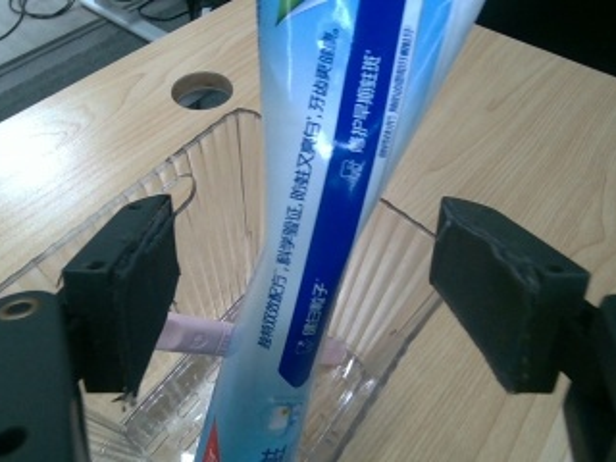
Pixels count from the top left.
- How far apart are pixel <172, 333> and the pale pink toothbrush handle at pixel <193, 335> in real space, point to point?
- 0.3 inches
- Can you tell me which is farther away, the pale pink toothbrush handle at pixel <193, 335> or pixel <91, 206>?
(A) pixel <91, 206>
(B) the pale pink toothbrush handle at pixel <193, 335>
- A
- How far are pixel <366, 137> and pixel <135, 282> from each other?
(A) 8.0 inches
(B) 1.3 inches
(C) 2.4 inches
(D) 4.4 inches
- C
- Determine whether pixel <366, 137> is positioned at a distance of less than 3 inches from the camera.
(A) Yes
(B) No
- B
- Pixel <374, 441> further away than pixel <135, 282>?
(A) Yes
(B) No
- A
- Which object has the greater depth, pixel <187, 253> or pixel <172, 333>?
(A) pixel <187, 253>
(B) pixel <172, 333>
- A
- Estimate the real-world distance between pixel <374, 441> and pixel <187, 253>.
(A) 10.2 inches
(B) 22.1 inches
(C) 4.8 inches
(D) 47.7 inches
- C
